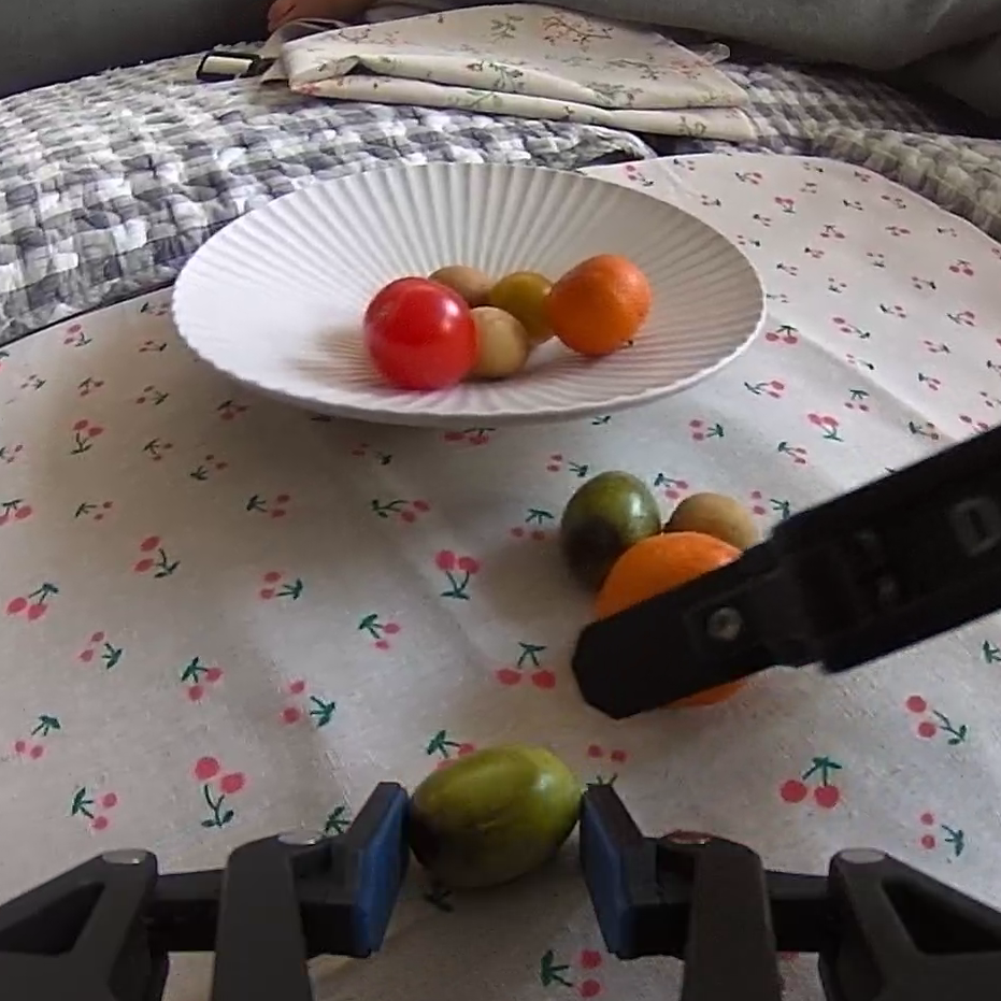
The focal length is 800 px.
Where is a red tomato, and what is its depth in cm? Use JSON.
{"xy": [419, 333], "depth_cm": 23.4}
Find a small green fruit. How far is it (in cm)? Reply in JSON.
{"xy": [495, 825], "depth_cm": 13.7}
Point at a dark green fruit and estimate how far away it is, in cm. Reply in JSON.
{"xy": [610, 527], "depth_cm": 20.9}
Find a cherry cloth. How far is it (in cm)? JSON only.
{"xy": [22, 581], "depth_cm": 21.9}
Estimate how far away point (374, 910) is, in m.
0.109
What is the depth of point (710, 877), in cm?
9.2
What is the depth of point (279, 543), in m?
0.228
